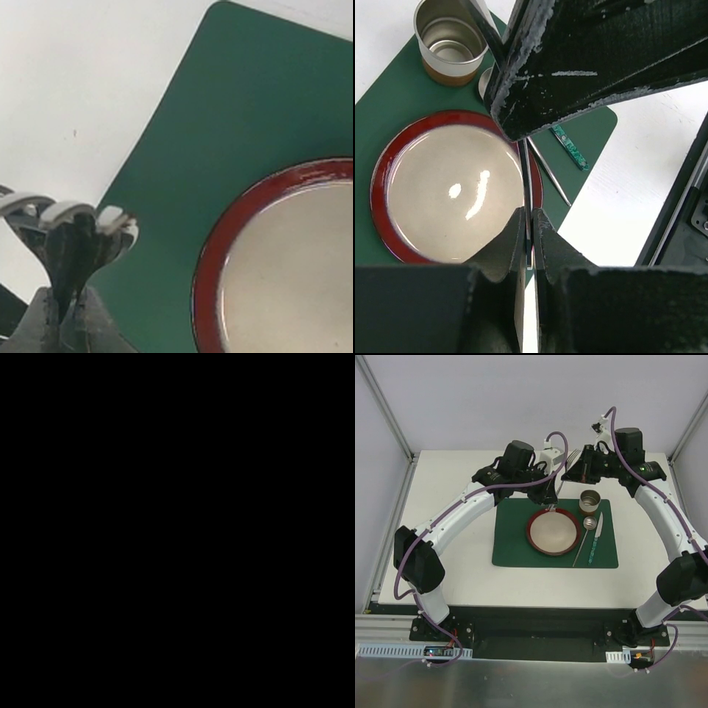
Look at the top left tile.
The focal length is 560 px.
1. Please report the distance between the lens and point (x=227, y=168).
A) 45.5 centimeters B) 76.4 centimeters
A
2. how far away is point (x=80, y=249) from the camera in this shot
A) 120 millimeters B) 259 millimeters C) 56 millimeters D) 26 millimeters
A
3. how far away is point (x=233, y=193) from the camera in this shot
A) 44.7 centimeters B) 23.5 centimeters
A
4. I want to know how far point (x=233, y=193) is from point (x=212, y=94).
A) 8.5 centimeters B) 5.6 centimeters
A
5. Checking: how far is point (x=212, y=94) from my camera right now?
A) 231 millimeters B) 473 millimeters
B
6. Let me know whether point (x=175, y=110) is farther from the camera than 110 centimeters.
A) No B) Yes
A
